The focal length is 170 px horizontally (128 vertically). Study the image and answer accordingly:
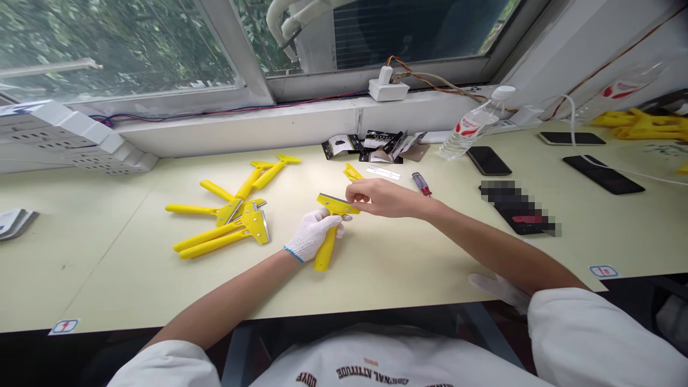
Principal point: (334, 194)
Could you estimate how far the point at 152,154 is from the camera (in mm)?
590

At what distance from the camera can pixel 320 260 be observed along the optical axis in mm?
331

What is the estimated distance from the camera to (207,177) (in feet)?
1.82

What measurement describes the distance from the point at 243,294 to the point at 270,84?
0.68m

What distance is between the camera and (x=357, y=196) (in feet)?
1.09

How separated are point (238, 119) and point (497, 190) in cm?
73.9

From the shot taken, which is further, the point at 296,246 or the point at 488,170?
the point at 488,170

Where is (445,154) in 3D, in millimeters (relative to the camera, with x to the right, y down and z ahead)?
(337, -160, 520)

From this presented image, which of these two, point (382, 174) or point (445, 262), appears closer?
point (445, 262)

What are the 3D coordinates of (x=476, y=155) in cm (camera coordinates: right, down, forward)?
(42.1, -15.4, 50.4)

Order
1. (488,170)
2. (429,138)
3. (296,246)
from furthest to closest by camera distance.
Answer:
(429,138), (488,170), (296,246)

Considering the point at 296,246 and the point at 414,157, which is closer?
the point at 296,246

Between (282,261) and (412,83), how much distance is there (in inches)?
28.68

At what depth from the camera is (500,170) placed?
1.514 ft

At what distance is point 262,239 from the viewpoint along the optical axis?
392 millimetres

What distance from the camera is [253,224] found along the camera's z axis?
40.1 cm

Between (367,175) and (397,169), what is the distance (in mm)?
90

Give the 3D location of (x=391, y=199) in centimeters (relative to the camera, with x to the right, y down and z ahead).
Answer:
(8.7, 1.0, 26.3)

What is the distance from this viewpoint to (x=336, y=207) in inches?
14.00

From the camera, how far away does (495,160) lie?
48.4 cm

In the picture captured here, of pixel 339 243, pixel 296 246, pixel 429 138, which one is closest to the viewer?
pixel 296 246

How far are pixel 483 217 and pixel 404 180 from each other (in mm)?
209

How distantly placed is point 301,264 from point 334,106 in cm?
55.3
